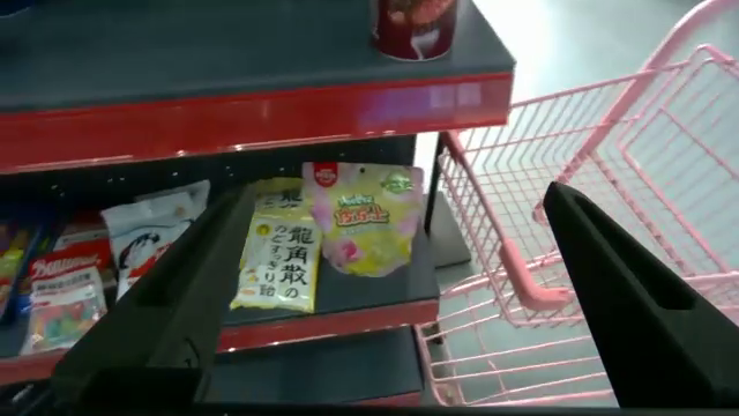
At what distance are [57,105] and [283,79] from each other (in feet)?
0.498

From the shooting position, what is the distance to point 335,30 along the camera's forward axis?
31.4 cm

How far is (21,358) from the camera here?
56.1 cm

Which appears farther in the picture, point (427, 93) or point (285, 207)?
point (285, 207)

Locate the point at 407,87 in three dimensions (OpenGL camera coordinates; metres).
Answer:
(0.030, 0.087, -0.273)

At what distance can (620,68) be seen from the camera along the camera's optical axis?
1945 millimetres

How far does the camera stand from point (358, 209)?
1.772ft

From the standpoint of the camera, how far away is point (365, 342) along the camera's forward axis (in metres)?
0.951

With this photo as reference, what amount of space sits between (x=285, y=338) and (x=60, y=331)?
333mm

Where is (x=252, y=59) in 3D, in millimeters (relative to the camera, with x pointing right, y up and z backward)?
(-86, 112, -287)

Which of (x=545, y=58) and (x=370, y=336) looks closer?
(x=370, y=336)

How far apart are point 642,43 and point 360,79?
2.511 meters

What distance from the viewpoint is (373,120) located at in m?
0.281

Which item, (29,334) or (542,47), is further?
(542,47)

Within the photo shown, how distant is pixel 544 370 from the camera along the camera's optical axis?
1.038 meters

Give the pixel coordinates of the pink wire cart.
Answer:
[536,284]

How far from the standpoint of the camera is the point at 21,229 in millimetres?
657

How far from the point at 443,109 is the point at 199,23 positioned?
22.7cm
